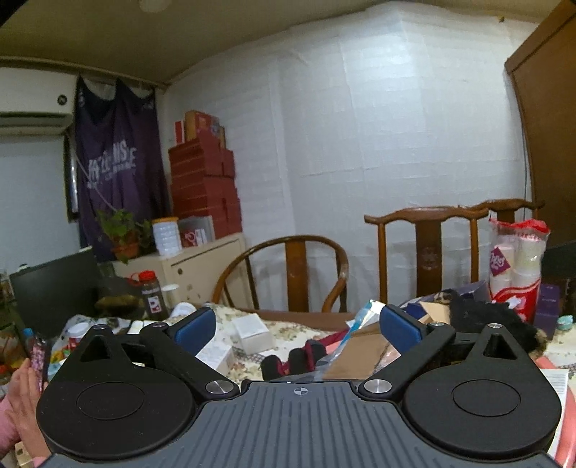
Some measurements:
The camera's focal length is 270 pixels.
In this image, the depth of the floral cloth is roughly 0.63 m.
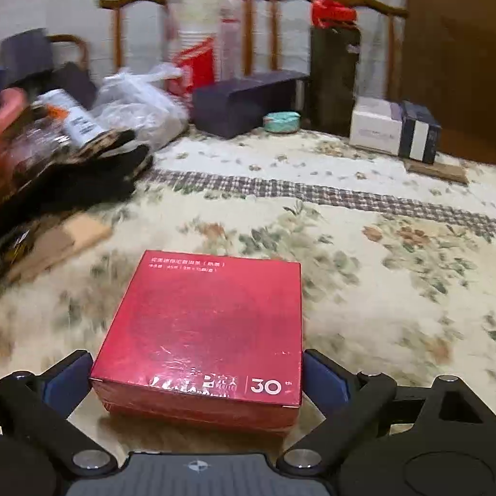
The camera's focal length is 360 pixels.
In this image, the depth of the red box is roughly 0.13 m.
